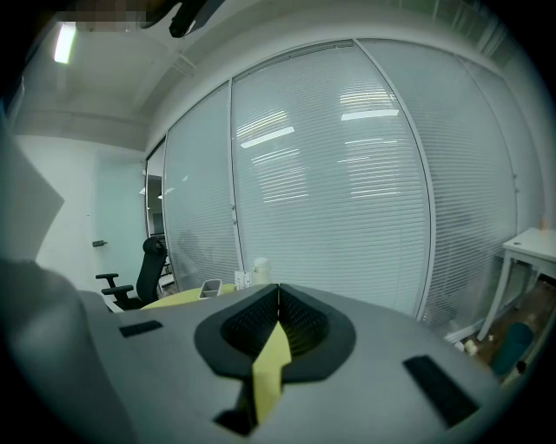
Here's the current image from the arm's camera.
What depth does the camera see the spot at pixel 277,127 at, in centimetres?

54.7 centimetres, roughly.

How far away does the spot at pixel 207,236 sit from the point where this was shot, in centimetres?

Around 72.7 centimetres.

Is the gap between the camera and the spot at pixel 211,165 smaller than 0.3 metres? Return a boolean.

False

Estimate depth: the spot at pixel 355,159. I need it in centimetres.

The spot at pixel 355,159 sits about 44.8 centimetres away.

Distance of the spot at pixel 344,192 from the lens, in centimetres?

Its depth is about 47.7 centimetres.

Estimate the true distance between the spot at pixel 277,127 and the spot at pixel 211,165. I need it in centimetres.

43.2 centimetres

